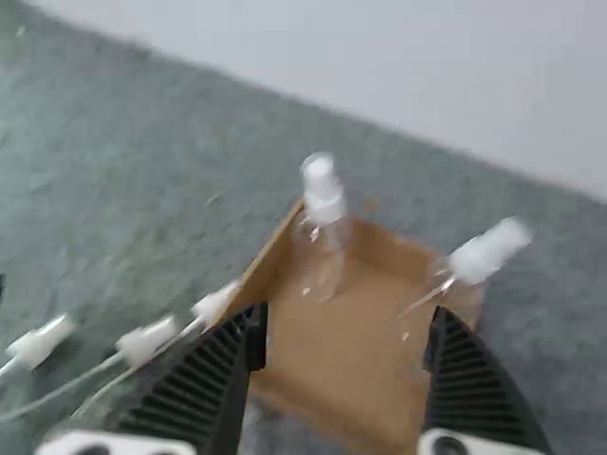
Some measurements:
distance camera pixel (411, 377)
~14.9in
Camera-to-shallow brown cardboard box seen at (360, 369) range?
~14.9in
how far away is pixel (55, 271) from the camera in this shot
~16.0in
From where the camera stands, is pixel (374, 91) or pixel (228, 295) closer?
Pixel (228, 295)
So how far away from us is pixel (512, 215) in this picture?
~19.9in
